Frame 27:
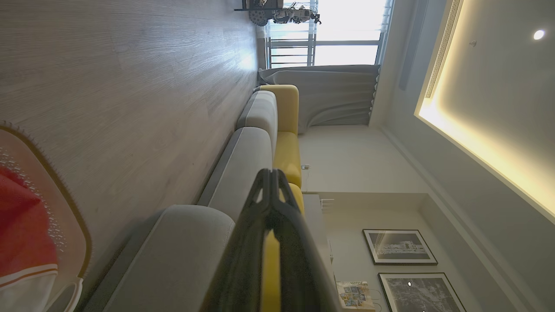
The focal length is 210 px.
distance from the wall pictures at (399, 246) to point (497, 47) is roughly 2.53 m
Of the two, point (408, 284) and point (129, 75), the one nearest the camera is point (129, 75).
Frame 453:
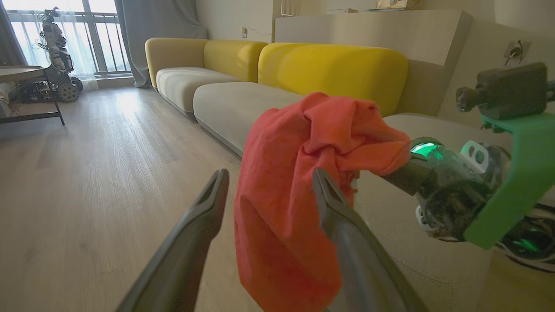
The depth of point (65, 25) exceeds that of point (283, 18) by 0.69 m.
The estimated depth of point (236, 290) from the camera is 0.62 m.
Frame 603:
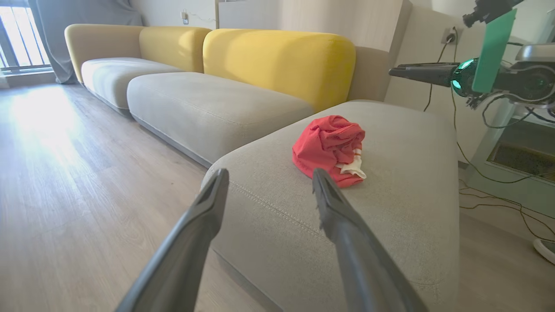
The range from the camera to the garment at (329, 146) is 0.42 m.
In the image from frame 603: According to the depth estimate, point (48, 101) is 1.94 m from the camera.
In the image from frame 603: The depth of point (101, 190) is 0.91 m.
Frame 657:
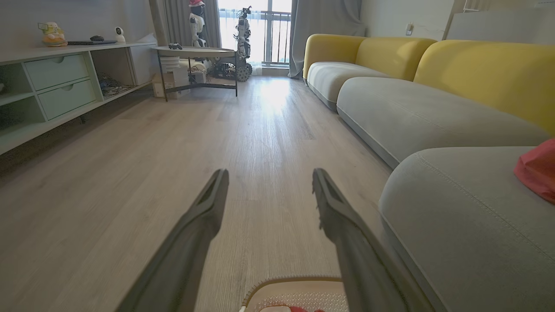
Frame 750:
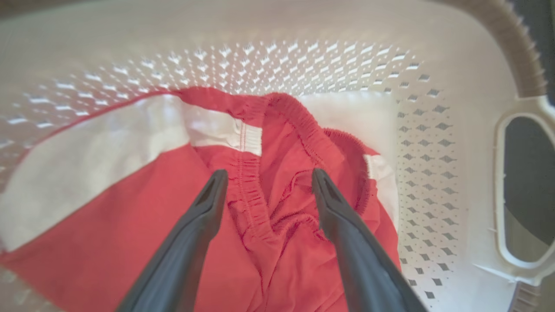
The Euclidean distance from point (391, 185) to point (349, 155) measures 0.05 m.
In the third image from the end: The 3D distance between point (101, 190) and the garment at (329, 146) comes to 1.01 m.
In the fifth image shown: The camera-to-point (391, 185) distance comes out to 0.19 m.
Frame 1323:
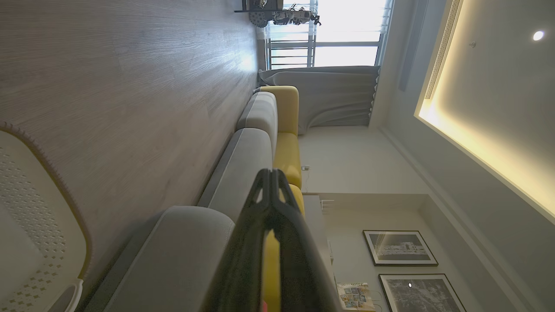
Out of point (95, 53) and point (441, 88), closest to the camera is point (95, 53).
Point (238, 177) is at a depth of 1.25 m.
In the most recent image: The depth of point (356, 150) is 3.56 m.
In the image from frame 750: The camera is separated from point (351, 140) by 0.18 m.
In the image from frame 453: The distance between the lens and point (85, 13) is 2.80 m.
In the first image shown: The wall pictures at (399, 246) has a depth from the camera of 2.32 m.
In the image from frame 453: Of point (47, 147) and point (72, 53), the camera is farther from point (72, 53).
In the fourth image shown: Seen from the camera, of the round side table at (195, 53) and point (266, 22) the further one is point (266, 22).
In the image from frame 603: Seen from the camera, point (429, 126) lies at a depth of 0.85 m.
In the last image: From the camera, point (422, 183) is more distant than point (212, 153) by 1.44 m.
